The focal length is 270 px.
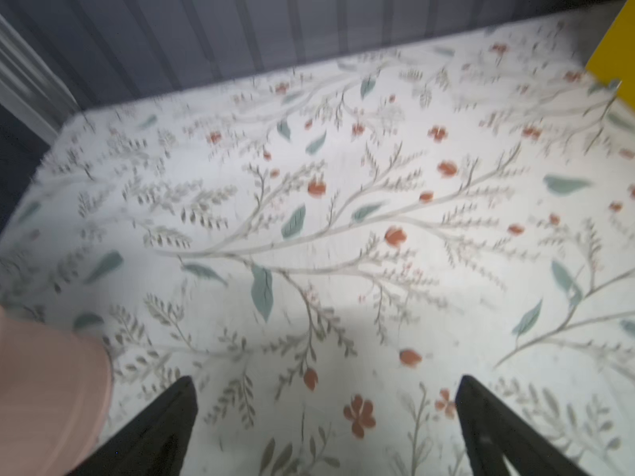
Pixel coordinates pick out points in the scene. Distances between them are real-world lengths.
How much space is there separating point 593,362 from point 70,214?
15.13 inches

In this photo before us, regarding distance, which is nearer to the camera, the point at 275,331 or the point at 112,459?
the point at 112,459

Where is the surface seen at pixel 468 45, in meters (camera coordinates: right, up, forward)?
(0.165, 0.196, 0.286)

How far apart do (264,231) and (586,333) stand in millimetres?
204

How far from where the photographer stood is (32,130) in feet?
1.093

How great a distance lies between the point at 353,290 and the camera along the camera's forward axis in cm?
17.1

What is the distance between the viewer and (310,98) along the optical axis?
277 mm

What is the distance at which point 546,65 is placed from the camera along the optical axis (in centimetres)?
25.3

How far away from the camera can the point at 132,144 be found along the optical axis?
0.278m

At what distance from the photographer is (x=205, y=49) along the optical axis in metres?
0.327

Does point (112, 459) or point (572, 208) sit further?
point (572, 208)

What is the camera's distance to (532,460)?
59 mm

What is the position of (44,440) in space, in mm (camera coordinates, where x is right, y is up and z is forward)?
(-124, -86, 125)

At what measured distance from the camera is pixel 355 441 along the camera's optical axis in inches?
5.22

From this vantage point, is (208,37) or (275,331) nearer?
(275,331)

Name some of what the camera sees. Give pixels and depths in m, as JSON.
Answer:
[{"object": "pink cup", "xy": [22, 382], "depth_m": 0.118}]

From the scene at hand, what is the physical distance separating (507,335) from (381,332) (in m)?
0.069

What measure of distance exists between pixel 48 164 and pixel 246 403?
313mm
